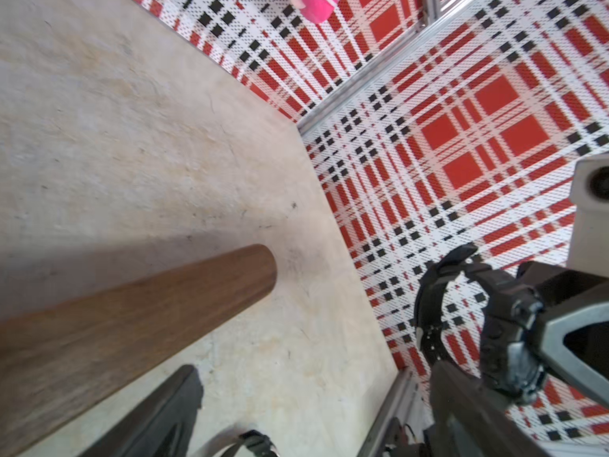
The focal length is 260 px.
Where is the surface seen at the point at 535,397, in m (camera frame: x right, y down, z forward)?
(0.116, 0.079, 0.129)

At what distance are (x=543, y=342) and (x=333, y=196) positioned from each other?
29.03 inches

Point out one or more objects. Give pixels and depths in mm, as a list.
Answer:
- stand (103, 316): 132 mm

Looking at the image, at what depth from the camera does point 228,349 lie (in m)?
0.29

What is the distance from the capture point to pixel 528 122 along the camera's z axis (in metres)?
0.60

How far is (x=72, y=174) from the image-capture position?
0.24m

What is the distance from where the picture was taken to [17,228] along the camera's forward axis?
19.3cm

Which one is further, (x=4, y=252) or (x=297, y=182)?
(x=297, y=182)

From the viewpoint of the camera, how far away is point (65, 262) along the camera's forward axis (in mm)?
207

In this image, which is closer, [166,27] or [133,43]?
[133,43]

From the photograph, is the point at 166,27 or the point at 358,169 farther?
the point at 358,169

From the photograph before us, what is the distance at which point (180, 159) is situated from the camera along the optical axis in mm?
354

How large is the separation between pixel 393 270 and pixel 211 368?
1.918 ft

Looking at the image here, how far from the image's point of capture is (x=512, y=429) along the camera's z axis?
0.06 m

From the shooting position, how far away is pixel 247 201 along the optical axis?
17.16 inches

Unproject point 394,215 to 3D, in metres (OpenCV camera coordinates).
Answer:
(0.256, -0.033, 0.744)

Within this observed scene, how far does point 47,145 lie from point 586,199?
41.2 centimetres

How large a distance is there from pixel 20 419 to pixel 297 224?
0.46m
